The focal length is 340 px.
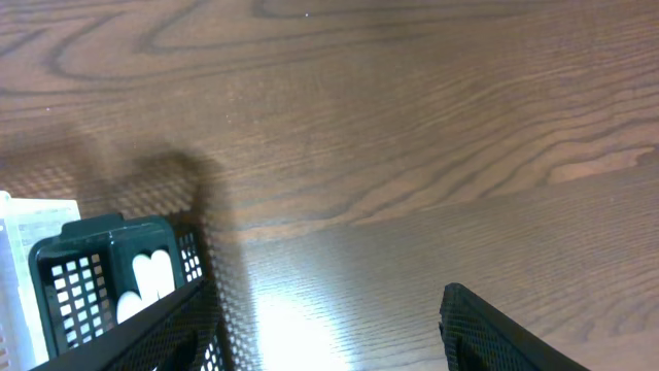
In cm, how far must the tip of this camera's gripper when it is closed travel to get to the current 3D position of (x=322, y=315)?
29.9

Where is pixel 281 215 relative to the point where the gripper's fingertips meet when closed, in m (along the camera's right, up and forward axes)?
(-0.050, -0.001, 0.279)

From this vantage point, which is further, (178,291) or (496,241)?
(496,241)

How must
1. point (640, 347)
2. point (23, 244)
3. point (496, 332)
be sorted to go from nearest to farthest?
point (496, 332) → point (23, 244) → point (640, 347)

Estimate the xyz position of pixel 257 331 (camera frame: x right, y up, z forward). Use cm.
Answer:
(-7.7, -16.5, 37.3)

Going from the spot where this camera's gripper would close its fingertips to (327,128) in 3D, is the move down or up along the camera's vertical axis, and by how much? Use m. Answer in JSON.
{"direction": "up", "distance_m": 0.097}

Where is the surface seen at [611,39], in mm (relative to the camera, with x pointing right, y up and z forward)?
(316, 160, 368)

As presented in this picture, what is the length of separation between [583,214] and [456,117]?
0.18 metres

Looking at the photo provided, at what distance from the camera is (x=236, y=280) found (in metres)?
0.37

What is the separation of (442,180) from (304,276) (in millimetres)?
187

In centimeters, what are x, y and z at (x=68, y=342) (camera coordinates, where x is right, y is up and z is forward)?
(-23.8, -14.7, 30.6)

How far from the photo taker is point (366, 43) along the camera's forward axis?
373 millimetres

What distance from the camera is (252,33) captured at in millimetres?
375

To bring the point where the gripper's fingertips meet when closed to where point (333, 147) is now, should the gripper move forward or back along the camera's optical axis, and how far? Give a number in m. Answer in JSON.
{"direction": "forward", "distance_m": 0.278}

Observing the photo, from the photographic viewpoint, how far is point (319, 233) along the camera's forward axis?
0.37 meters

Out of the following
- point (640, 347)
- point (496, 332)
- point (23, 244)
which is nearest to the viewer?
point (496, 332)

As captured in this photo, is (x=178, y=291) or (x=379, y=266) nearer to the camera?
(x=178, y=291)

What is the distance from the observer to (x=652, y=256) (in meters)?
0.37

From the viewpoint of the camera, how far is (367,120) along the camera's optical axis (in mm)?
372

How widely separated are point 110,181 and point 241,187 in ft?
0.49

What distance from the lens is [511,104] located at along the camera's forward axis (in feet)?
1.21

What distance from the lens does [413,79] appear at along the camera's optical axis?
0.37 meters

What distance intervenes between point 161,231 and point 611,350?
20.29 inches

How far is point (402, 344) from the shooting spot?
1.215 feet

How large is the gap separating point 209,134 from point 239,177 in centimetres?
5.9

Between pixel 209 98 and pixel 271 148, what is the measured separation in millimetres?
90
